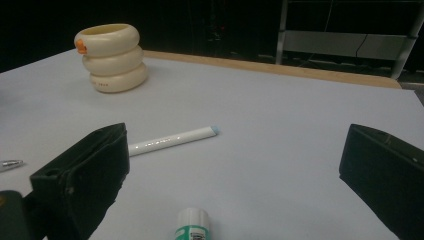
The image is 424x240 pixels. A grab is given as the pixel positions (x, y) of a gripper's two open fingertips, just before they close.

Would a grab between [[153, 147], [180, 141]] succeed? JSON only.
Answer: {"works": false, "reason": "too_narrow"}

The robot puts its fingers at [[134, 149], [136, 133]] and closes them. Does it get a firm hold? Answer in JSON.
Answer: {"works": false, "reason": "finger_hits_object"}

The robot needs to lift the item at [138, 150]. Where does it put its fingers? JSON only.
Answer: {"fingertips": [[165, 134], [179, 153]]}

